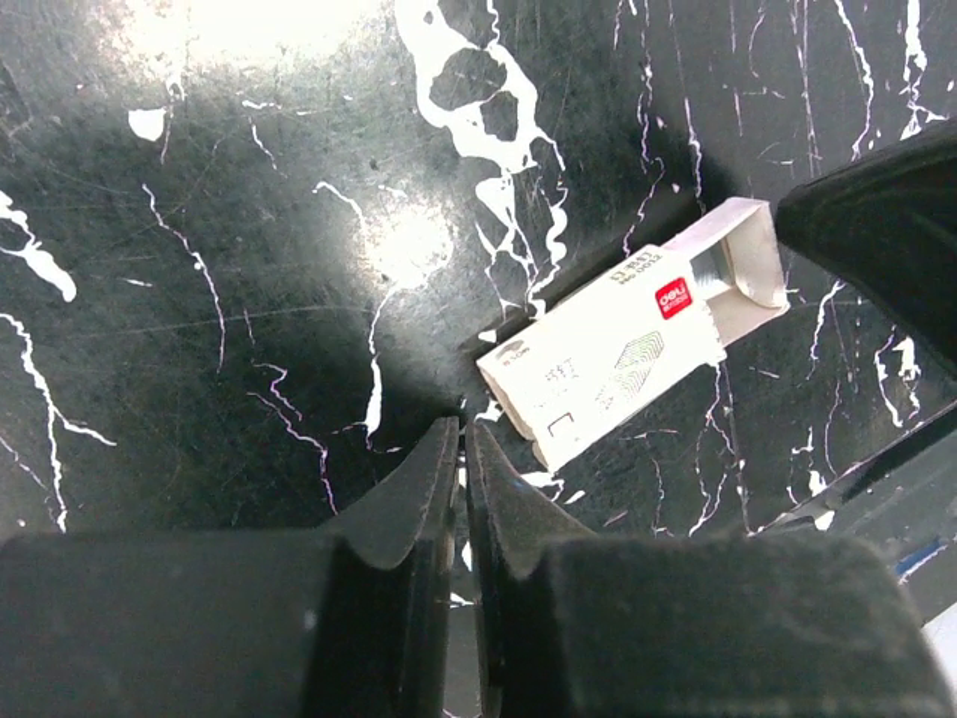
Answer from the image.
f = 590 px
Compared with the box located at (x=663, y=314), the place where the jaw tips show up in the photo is lower.
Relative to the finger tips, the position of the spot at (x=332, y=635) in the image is lower.
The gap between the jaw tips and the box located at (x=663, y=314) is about 6 cm.
